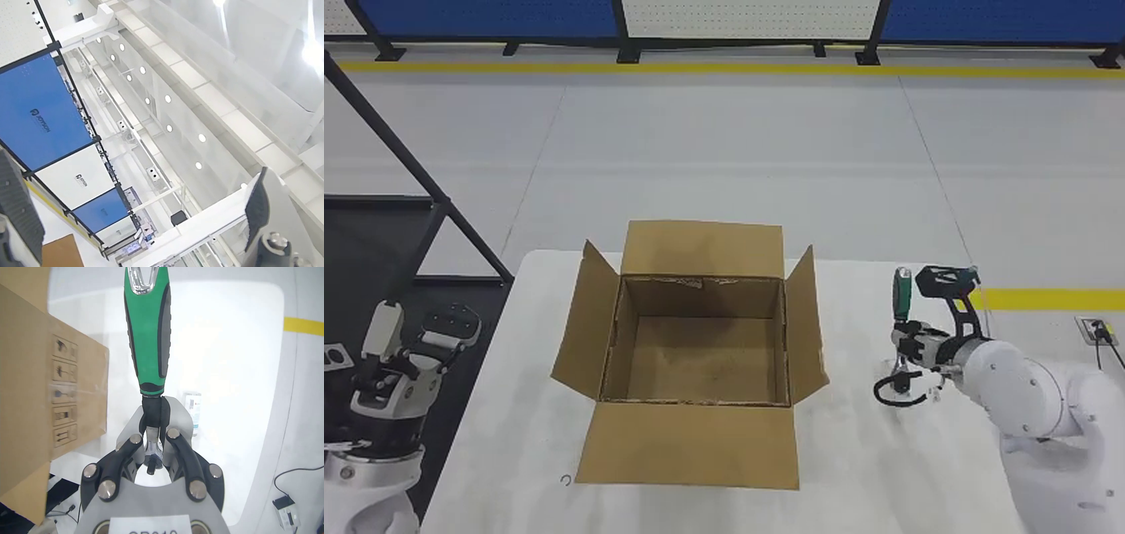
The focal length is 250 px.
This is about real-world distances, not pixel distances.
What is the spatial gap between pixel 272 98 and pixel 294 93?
0.459m

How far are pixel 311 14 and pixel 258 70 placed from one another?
154.8 centimetres

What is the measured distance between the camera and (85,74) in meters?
8.631

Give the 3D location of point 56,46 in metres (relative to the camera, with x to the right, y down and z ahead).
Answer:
(-1.007, -0.843, 2.357)

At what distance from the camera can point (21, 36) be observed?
215.2 centimetres

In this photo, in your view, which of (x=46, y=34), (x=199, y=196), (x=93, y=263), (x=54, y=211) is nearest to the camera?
(x=46, y=34)

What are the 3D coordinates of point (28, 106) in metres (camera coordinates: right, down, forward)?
(-1.471, -0.307, 2.628)

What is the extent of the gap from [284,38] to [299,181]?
2.841 m

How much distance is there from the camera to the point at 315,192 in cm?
520.8

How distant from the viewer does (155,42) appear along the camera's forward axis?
24.871ft

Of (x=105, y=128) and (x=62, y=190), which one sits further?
(x=105, y=128)

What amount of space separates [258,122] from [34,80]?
5.005 m

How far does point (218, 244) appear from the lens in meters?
7.281

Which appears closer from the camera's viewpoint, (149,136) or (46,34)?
(46,34)

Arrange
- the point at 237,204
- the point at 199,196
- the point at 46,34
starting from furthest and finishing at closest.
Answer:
the point at 199,196 → the point at 237,204 → the point at 46,34

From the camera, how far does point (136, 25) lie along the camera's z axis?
7.993 metres

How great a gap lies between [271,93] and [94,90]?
5.470 meters

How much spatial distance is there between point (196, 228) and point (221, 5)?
4934 millimetres

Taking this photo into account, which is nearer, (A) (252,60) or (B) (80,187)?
(B) (80,187)

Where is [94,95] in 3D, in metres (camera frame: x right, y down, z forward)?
(-2.278, -1.297, 8.431)

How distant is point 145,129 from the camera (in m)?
8.458

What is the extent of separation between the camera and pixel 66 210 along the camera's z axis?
14.212ft

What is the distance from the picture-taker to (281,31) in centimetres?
491.0
